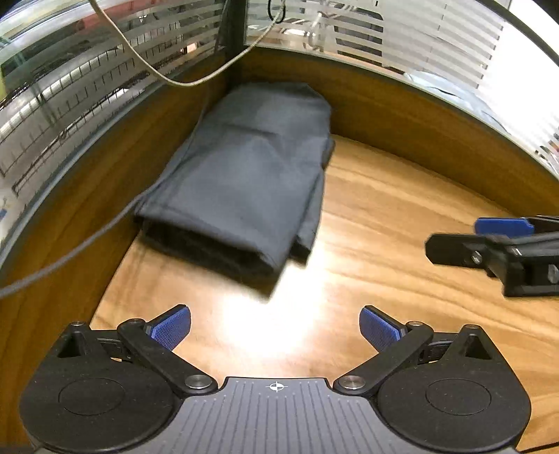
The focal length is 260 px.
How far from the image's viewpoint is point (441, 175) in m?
0.456

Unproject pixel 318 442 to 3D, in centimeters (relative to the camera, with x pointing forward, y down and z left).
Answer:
(4.0, 4.0, -0.8)

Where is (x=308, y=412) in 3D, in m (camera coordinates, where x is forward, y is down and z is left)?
(0.050, 0.039, -0.007)

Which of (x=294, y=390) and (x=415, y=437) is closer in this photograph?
(x=415, y=437)

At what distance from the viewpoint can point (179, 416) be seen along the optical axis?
1.79 inches

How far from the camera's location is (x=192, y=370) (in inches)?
2.51

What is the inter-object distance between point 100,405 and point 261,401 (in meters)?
0.040

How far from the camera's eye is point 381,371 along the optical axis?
0.064 m

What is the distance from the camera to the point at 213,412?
1.91 inches

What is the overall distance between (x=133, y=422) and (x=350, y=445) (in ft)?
0.150

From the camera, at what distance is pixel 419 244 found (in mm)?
352

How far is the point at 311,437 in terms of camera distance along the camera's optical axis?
0.042 meters

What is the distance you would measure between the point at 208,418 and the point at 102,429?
0.081ft

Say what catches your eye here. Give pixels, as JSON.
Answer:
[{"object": "table", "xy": [384, 217]}]

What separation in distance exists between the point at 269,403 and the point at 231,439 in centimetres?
1.5

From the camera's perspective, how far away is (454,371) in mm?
56

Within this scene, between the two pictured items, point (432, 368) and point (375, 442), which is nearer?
point (375, 442)

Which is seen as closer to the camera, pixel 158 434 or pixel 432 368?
pixel 158 434
